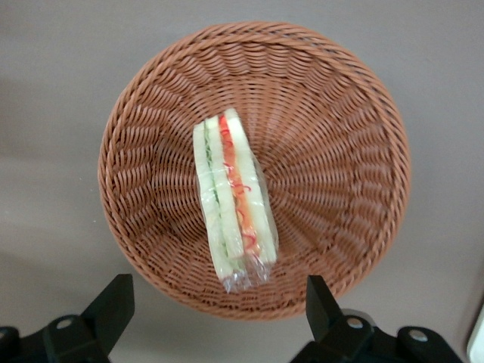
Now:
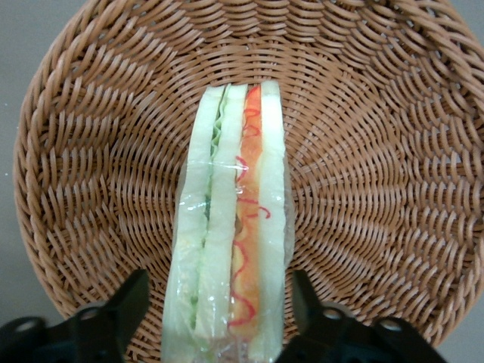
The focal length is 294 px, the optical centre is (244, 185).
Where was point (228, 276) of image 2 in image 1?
[237, 227]
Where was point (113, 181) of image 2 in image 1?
[159, 201]
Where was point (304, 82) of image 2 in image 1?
[252, 97]
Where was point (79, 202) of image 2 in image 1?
[144, 221]
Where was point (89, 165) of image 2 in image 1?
[142, 196]
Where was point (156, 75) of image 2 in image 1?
[161, 128]
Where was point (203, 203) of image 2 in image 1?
[213, 195]
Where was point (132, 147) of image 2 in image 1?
[163, 176]
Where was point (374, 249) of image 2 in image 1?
[340, 187]
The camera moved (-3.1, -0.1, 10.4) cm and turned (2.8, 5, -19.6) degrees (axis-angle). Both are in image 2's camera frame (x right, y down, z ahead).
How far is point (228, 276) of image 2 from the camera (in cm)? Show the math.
In image 1: (237, 227)
Lens distortion: small
Corrected for the turn = (237, 227) rotated by (-2.8, -5, 19.6) degrees = (195, 233)
Parallax in y = 233 - 276 = -43 px
Pixels from centre = 233 - 185 = 48 px
Depth = (focal length × move down - pixels from centre × move ahead) / parallax = (294 × (-0.1) - 48 × 10.4) / (-43) = (-29.4 - 499.2) / (-43) = -528.6 / (-43) = 12.3 cm
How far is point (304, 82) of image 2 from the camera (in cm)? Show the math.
In image 1: (252, 97)
Lens distortion: small
Corrected for the turn = (252, 97) rotated by (-2.8, -5, 19.6) degrees = (253, 116)
Parallax in x = 253 - 304 = -51 px
Pixels from centre = 253 - 244 = 9 px
Depth = (focal length × move right - pixels from centre × move ahead) / parallax = (294 × (-3.1) - 9 × 10.4) / (-51) = (-911.4 - 93.6) / (-51) = -1005 / (-51) = 19.7 cm
